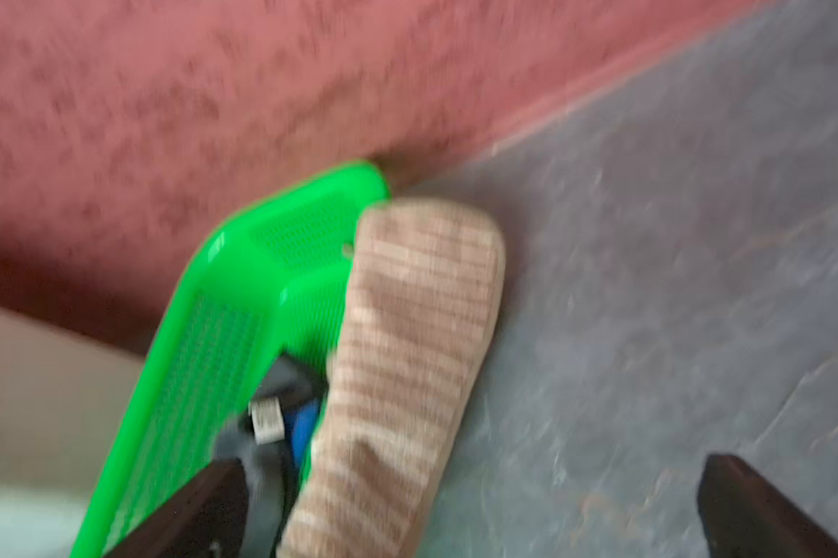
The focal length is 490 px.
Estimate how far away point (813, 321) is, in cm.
27.8
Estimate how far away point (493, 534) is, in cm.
31.4
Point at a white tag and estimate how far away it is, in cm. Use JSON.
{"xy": [269, 428], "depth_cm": 39.3}
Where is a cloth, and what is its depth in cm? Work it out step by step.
Pixel: (428, 247)
Edge pixels: (330, 384), (461, 416)
Apparent size = √((461 - 330)² + (416 - 384)²) = 135 px
Real size ≈ 9.1 cm
Depth = focal length · real size / apparent size = 490 · 9.1 / 135 = 33.0 cm
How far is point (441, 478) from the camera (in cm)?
32.0
